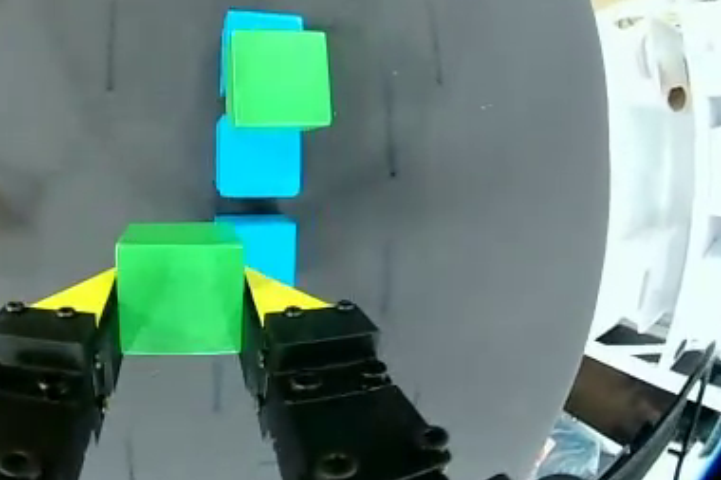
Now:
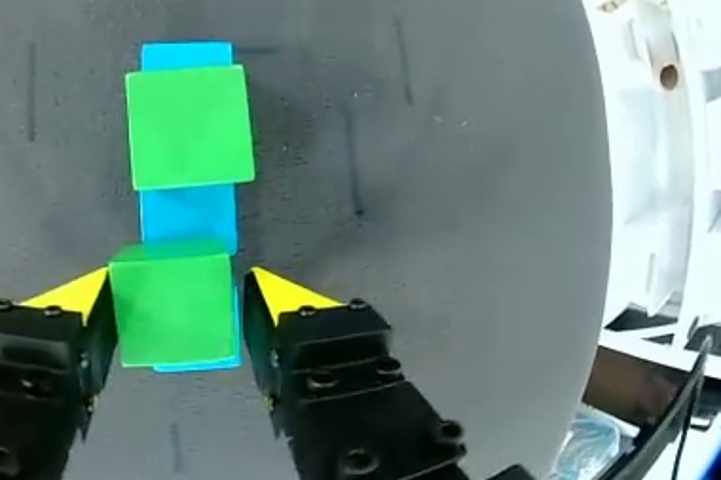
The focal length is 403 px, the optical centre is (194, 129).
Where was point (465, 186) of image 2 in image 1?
[483, 162]
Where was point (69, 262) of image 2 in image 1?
[141, 208]
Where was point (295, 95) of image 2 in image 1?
[346, 68]
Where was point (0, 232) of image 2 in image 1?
[72, 175]
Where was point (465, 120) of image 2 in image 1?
[486, 104]
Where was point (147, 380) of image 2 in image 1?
hidden
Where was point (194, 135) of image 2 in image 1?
[287, 87]
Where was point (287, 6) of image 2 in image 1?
out of view
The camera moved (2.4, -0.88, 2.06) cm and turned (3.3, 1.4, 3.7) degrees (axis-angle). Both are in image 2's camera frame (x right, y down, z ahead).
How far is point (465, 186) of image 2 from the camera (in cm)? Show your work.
Same point in image 1: (483, 162)
Lens distortion: too large to triangulate
Depth by eye ≈ 15.5 cm
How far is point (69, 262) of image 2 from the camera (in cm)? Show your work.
Same point in image 1: (141, 208)
Lens distortion: too large to triangulate
Depth by eye ≈ 15.0 cm
